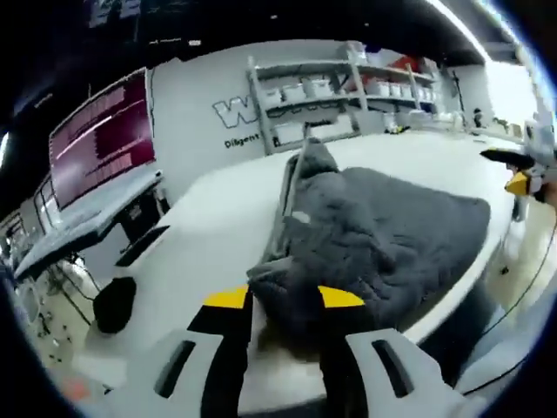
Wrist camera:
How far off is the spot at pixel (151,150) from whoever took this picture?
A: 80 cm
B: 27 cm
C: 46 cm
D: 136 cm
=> B: 27 cm
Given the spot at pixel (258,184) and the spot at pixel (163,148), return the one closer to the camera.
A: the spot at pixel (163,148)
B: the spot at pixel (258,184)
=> B: the spot at pixel (258,184)
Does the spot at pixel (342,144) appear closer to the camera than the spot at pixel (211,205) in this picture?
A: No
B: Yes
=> A: No
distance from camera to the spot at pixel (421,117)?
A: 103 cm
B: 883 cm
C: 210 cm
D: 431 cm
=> A: 103 cm
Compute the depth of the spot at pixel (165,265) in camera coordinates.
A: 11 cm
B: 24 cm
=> B: 24 cm
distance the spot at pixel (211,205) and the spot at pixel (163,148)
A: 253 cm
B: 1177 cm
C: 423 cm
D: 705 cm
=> A: 253 cm
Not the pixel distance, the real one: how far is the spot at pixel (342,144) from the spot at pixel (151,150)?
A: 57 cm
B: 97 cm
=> B: 97 cm
